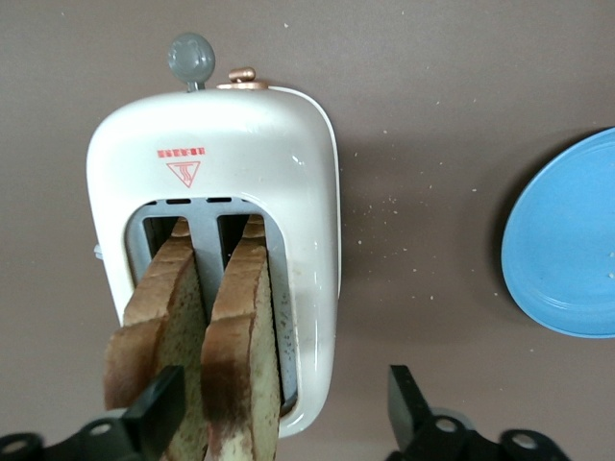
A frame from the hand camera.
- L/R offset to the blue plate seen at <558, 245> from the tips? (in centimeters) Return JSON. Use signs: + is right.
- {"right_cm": 24.1}
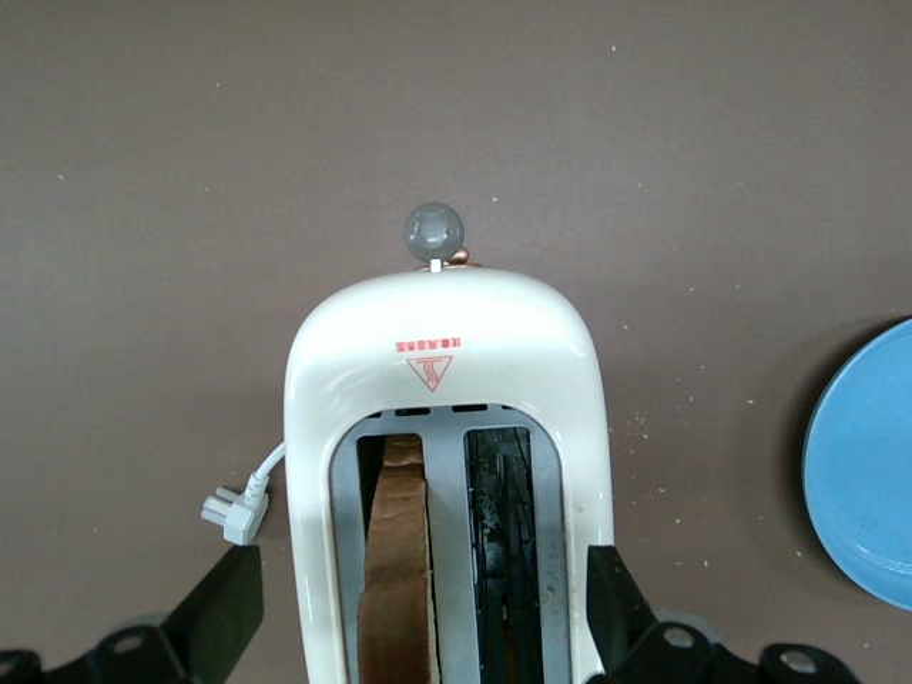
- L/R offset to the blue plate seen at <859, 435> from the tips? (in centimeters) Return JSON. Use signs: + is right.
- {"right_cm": 27.2}
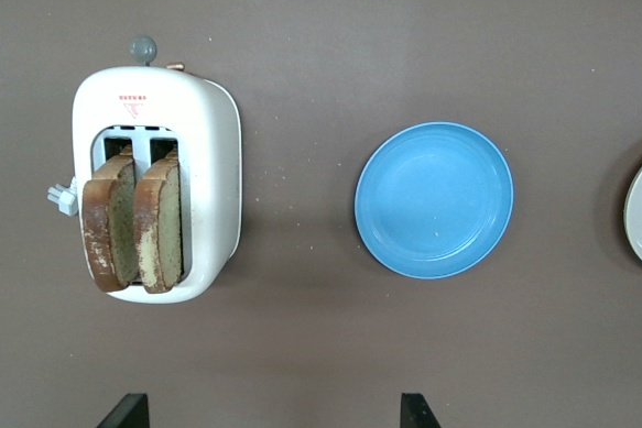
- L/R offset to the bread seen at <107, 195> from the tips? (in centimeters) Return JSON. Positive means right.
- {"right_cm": -14.2}
